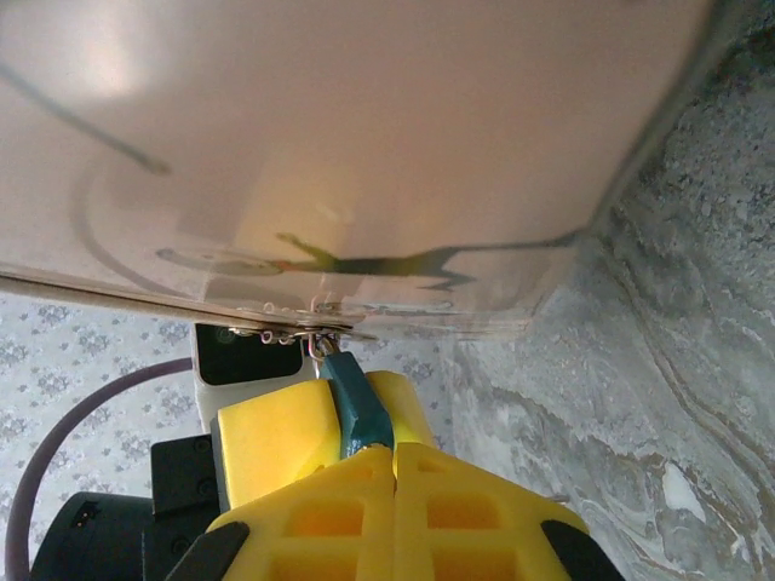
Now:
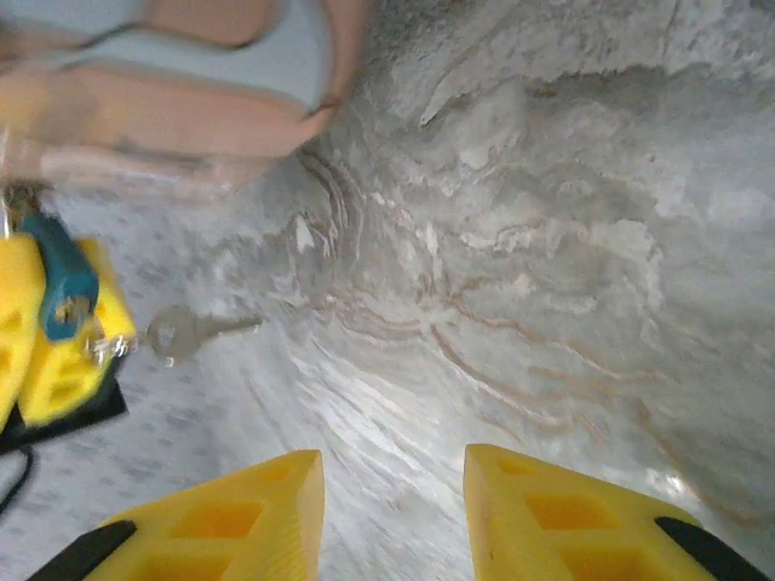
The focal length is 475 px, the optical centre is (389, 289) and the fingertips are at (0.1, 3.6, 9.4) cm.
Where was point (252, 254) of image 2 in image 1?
[564, 438]
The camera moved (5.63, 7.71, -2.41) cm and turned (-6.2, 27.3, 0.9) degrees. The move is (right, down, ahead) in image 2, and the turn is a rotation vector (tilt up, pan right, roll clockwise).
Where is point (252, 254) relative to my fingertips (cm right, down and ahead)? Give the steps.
In image 1: (564, 438)
Lens distortion: small
Corrected for the turn = (564, 438) rotated by (6.2, -27.3, -0.9) degrees = (330, 375)
Parallax in y = 375 − 254 = 121 px
Pixels from centre = 375 − 289 = 86 px
Depth = (focal length × move down − pixels from centre × move ahead) / parallax = (475 × 7.71 − 86 × (-2.41)) / 121 = (3662.25 − (-207.26)) / 121 = 3869.51 / 121 = 32.0 cm
Right of the camera = (x − centre x) × depth / focal length = (252 − 389) × 32.0 / 475 = -9.2 cm
Down from the camera = (y − centre y) × depth / focal length = (254 − 289) × 32.0 / 475 = -2.4 cm
From the fingertips = (right, down, depth) − fingertips = (-9.2, -2.4, 32.0) − (0.1, 3.6, 9.4) = (-9.3, -6.0, 22.6) cm
Between the fingers? no
